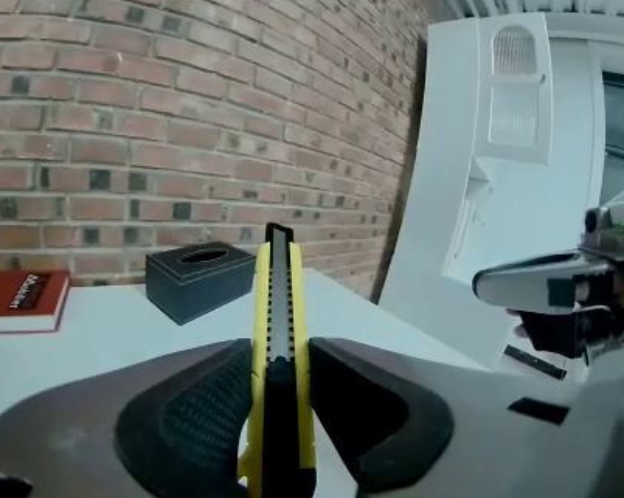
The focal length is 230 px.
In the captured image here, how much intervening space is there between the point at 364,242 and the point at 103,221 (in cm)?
91.0

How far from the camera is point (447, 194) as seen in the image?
2.923ft

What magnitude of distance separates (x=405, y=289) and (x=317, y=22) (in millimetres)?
1070

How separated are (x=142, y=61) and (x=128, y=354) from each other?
52.6 cm

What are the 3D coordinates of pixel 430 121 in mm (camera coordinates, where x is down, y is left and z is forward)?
(-537, -533, 901)

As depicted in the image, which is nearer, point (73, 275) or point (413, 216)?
point (73, 275)

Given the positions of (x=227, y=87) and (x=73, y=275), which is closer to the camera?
(x=73, y=275)

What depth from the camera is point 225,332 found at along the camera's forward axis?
14.90 inches

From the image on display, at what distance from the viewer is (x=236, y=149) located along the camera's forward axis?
50.3cm

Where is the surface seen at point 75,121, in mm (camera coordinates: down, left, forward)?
(-225, 419, 256)

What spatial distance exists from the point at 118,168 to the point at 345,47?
75.2 cm

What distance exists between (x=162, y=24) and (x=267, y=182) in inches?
17.54

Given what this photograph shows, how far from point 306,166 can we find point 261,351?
628 mm

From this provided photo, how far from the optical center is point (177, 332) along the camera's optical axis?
0.34 m

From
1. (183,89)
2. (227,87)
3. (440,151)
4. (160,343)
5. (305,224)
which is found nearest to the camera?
(160,343)

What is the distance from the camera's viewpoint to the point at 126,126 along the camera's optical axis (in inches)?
12.80

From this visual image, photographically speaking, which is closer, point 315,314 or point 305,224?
point 315,314

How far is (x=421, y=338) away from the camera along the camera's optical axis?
0.48 m

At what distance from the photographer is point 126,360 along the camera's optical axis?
0.830ft

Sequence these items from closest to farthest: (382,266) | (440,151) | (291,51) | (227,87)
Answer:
(227,87), (291,51), (440,151), (382,266)

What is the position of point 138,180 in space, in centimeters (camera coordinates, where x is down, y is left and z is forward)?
(-13.4, 34.4, 37.9)

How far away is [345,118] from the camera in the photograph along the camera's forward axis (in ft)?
2.32

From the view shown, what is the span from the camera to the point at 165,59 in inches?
12.66
